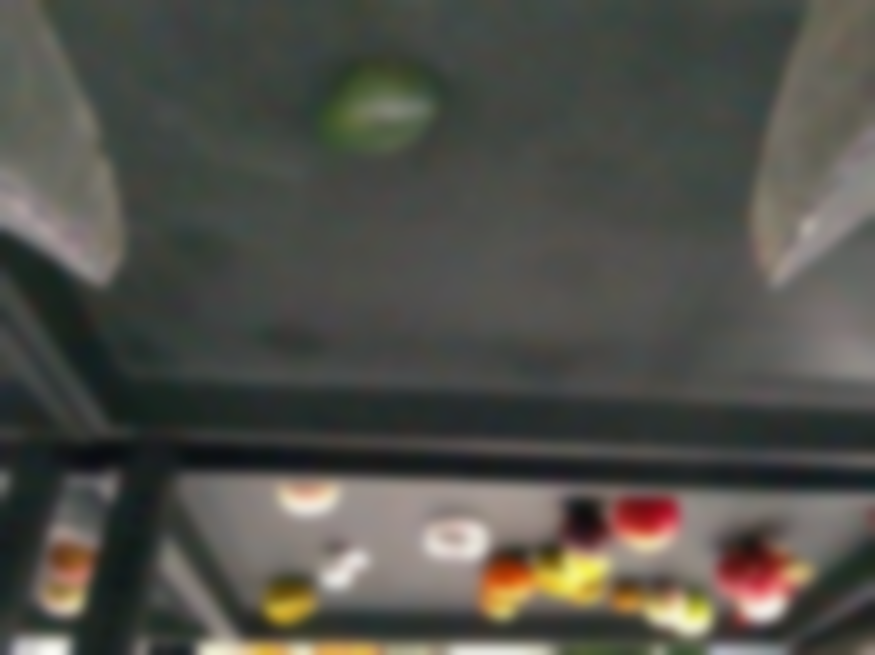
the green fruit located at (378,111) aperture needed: 8.4 centimetres
